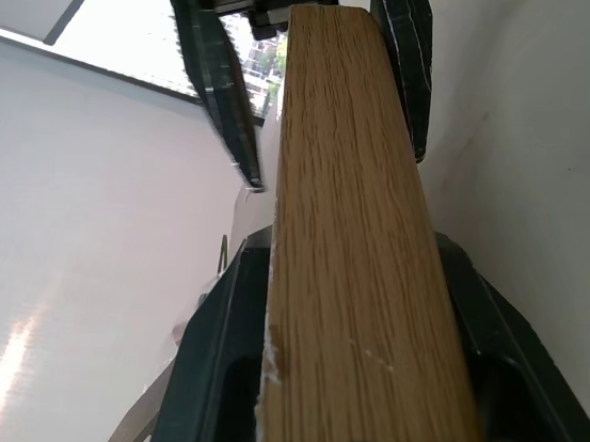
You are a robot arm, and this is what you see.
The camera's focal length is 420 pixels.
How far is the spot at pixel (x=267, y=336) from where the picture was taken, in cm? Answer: ~5.9 centimeters
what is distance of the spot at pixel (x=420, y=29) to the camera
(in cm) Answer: ~10.7 centimeters
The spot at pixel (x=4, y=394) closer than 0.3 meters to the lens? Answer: No
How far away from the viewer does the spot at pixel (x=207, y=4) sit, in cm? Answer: ~11.6 centimeters
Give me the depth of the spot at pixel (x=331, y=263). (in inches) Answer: ~2.5 inches
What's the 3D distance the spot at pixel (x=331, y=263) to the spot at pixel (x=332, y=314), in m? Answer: ~0.008 meters
